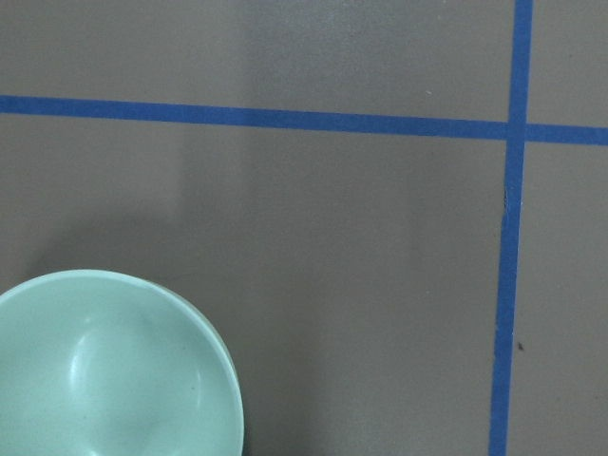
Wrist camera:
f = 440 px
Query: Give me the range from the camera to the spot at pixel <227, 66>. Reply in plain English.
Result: The z-distance from the camera to the spot at pixel <227, 66> is 24.6 centimeters.
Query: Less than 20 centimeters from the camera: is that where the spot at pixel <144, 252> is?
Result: no
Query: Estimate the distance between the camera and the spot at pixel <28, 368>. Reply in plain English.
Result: The picture puts the spot at pixel <28, 368> at a depth of 22.0 centimeters.
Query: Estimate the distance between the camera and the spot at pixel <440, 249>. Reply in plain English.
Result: Seen from the camera, the spot at pixel <440, 249> lies at a depth of 24.5 centimeters.
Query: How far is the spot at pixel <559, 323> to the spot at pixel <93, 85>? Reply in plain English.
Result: The distance separating the spot at pixel <559, 323> and the spot at pixel <93, 85> is roughly 29.4 centimeters.
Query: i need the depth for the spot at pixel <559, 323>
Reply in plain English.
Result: The distance from the camera to the spot at pixel <559, 323> is 24.4 centimeters.
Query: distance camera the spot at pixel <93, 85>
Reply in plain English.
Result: From the lens, the spot at pixel <93, 85> is about 24.7 centimeters away.
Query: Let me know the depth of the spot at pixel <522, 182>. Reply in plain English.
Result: The z-distance from the camera to the spot at pixel <522, 182> is 24.4 centimeters.
